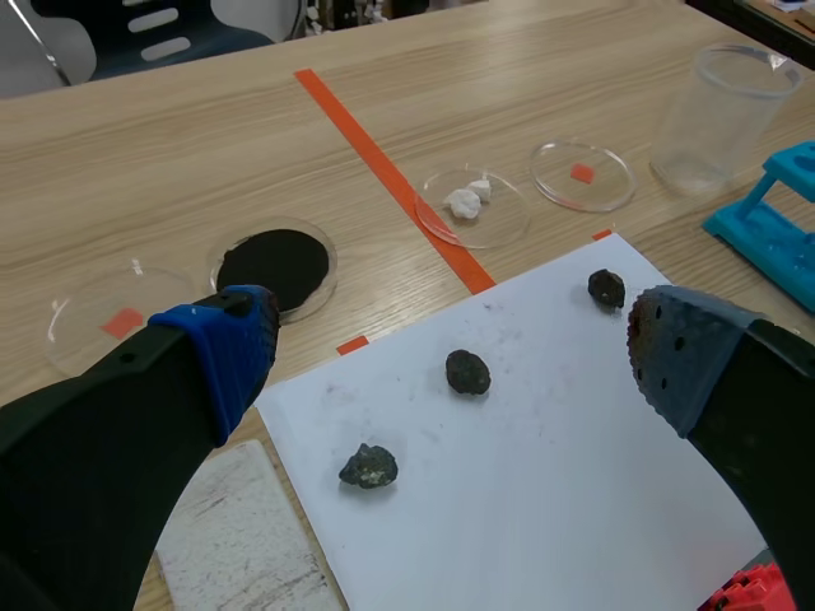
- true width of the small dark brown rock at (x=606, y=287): 2.3 cm
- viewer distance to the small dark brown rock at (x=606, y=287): 33.9 cm
